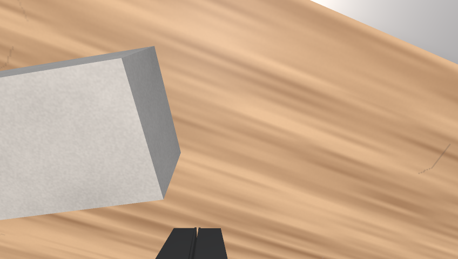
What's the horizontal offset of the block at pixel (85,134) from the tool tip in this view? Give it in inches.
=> From here, 1.0 in left.
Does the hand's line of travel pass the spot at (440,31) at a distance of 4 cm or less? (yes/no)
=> No
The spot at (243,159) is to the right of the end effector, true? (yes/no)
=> Yes
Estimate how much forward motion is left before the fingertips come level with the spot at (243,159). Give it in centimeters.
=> 2.3 cm ahead.
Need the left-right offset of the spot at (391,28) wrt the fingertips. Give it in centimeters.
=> About 6.3 cm right, I think.
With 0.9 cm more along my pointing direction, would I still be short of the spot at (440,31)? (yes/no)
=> Yes
